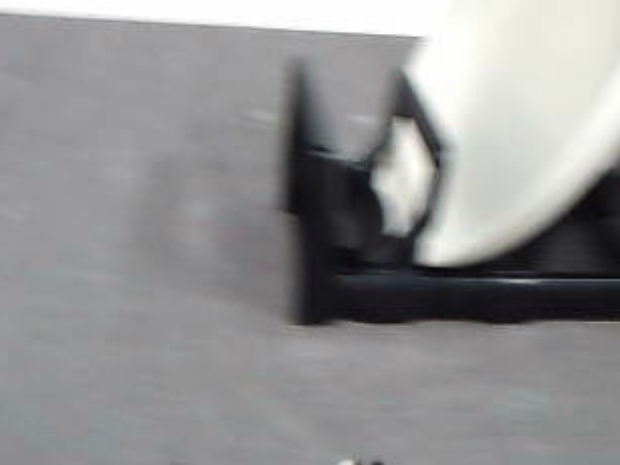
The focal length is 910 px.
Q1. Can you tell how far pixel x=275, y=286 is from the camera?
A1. The distance between the lens and pixel x=275, y=286 is 41.2 cm.

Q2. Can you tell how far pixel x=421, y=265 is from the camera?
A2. The distance between the lens and pixel x=421, y=265 is 39.4 cm.

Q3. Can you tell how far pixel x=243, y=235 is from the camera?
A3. The distance between the lens and pixel x=243, y=235 is 45.3 cm.

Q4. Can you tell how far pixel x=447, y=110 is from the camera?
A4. The distance between the lens and pixel x=447, y=110 is 46.7 cm.

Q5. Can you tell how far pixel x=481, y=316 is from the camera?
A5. The distance between the lens and pixel x=481, y=316 is 39.0 cm.

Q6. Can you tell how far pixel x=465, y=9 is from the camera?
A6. The distance between the lens and pixel x=465, y=9 is 47.7 cm.

